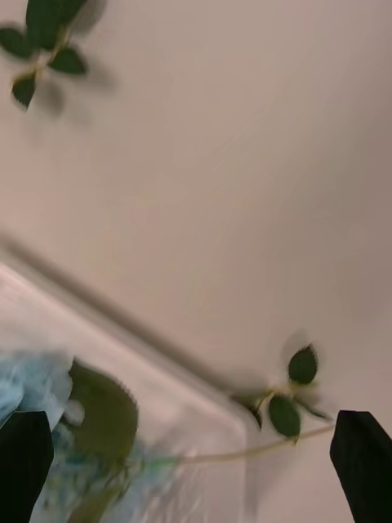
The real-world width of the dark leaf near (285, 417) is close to 2.9 centimetres.
